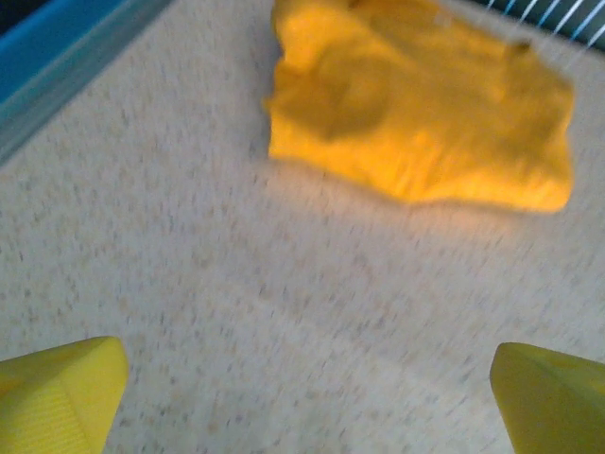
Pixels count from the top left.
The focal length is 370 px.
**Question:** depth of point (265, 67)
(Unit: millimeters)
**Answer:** 283 mm

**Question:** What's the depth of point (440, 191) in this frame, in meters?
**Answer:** 0.222 m

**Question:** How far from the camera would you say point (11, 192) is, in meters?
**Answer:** 0.205 m

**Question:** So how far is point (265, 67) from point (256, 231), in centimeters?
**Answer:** 14.1 cm

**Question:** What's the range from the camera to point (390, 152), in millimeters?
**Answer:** 214 mm

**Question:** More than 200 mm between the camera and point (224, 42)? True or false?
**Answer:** True

